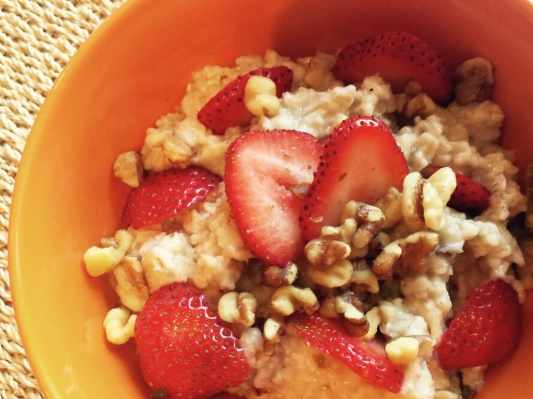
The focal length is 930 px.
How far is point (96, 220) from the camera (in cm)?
26.0
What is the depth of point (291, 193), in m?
0.242
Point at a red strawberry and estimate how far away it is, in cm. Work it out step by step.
Position in the image: (271, 190)
Edges: (267, 262), (273, 131)
Size in pixels = √((273 − 267)² + (262 − 131)²) = 131 px
True size ≈ 3.4 cm
Depth = focal length × true size / size in pixels = 930 × 3.4 / 131 = 24.1 cm
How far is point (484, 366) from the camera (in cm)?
25.5
